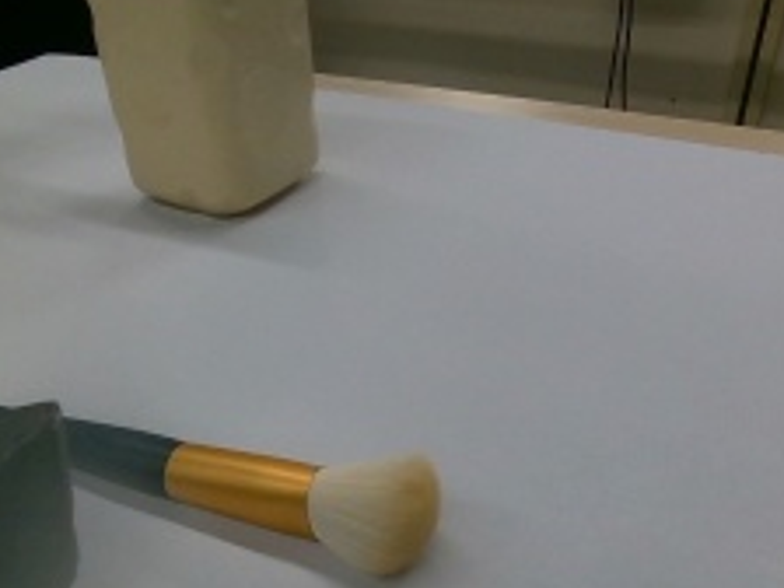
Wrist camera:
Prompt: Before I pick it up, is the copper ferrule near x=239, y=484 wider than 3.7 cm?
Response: No.

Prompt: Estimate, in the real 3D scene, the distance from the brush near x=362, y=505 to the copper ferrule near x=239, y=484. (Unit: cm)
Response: 4 cm.

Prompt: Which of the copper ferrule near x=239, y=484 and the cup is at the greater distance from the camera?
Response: The cup.

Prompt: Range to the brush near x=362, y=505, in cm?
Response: 18 cm.

